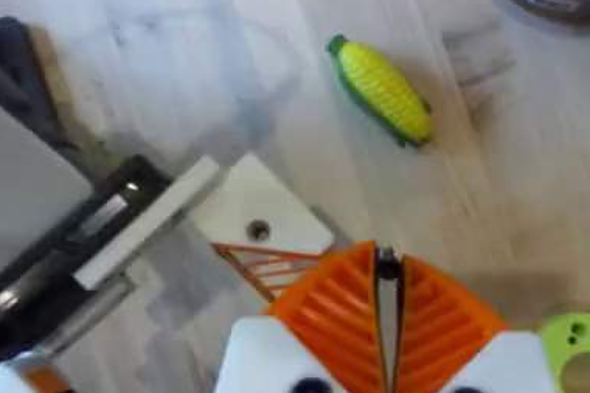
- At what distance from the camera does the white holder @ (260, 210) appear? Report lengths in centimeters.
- 25.3 cm
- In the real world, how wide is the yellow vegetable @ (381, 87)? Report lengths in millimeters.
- 36 mm
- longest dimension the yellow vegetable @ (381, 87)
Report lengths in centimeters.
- 9.9 cm
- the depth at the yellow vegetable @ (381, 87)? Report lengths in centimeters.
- 39.6 cm
